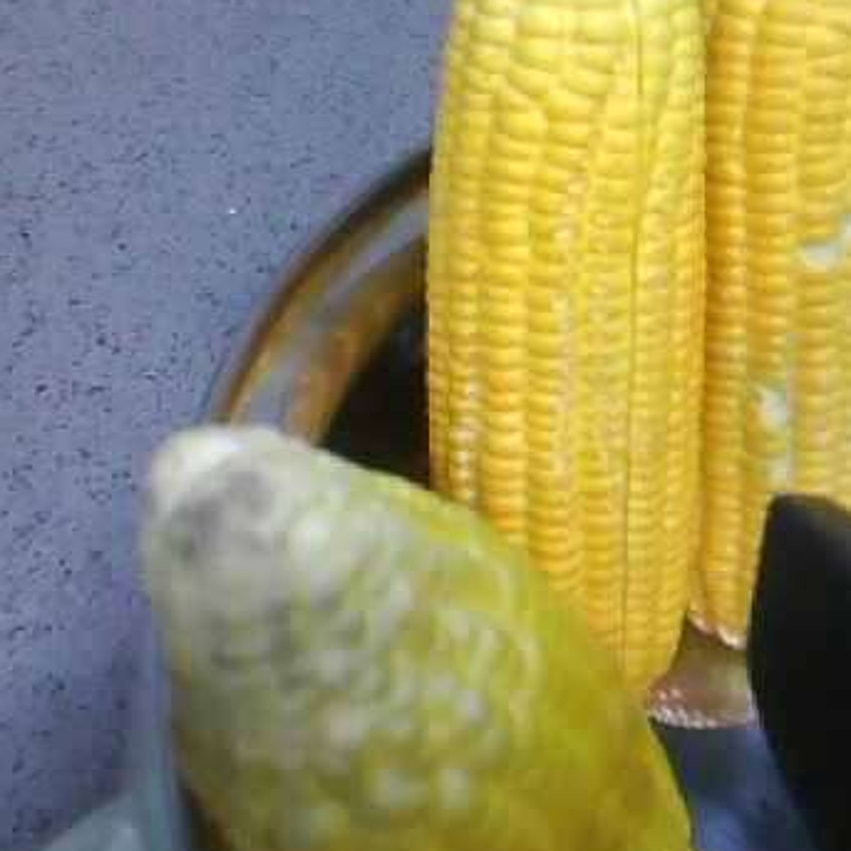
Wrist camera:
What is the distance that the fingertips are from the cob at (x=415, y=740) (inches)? ~0.7 inches
